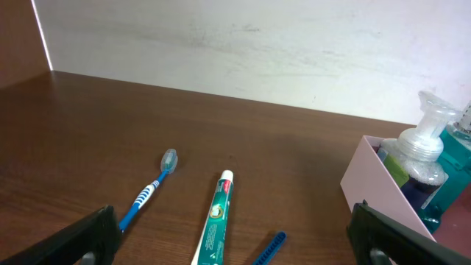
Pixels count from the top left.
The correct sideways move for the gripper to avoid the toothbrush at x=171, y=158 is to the right.
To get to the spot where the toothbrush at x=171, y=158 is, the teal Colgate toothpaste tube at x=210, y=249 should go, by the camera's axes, 6.9cm to the left, 8.3cm up and 10.7cm forward.
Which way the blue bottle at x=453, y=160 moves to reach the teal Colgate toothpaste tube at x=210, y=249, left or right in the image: left.
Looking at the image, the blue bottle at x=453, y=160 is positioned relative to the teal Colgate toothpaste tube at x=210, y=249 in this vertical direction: up.
